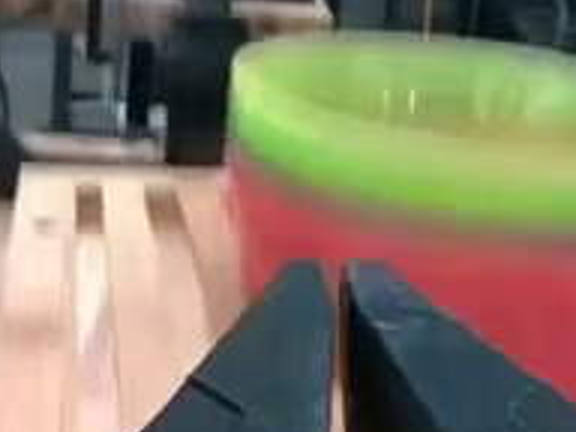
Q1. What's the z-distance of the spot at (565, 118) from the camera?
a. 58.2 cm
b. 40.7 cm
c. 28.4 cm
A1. c.

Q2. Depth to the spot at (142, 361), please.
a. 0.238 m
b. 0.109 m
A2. a.

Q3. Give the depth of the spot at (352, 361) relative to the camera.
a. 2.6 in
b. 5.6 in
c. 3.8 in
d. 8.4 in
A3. c.

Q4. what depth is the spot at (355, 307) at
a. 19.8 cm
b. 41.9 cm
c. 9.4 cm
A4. c.

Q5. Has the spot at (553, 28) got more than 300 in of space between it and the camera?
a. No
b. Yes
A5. a.

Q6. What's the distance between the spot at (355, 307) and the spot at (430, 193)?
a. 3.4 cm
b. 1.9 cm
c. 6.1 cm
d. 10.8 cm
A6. d.

